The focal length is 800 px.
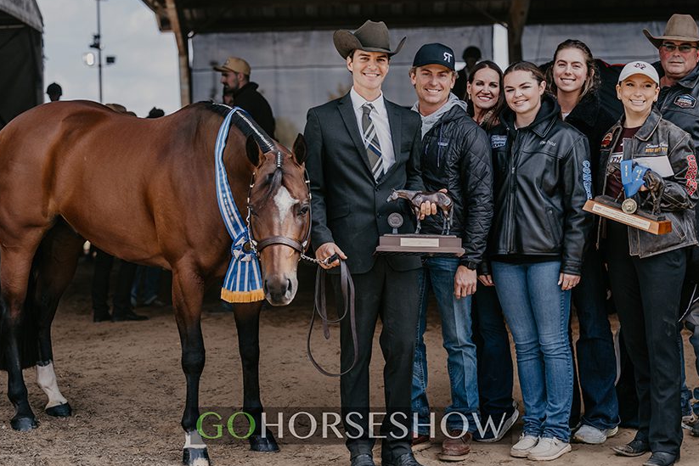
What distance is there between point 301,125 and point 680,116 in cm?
1026

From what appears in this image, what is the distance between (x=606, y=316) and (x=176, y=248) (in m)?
2.06

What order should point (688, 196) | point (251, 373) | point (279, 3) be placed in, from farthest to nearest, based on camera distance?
point (279, 3), point (251, 373), point (688, 196)

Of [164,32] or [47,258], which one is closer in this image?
[47,258]

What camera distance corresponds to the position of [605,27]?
1297 centimetres

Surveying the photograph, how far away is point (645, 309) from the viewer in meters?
3.39

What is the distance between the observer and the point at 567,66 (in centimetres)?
370

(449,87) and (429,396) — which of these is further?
(429,396)

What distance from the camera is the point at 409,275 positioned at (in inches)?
132

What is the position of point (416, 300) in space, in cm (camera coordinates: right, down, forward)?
(28, 28, 337)

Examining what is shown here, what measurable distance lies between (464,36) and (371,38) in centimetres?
1039

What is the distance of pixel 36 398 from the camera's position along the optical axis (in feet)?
15.9

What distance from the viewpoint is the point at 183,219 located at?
3765 mm

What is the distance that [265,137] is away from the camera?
3.42 m

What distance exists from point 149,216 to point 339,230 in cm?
121

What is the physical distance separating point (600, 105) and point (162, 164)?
84.9 inches

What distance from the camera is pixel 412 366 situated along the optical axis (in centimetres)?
339

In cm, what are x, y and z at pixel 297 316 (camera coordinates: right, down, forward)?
(-49, 79, 753)

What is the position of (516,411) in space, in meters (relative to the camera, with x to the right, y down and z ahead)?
(0.85, 0.90, 4.03)

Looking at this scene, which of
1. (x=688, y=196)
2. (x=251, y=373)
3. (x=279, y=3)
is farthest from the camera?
(x=279, y=3)

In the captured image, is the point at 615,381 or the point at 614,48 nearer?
the point at 615,381

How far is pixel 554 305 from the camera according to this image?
3487 millimetres

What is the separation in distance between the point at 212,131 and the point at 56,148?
1077mm
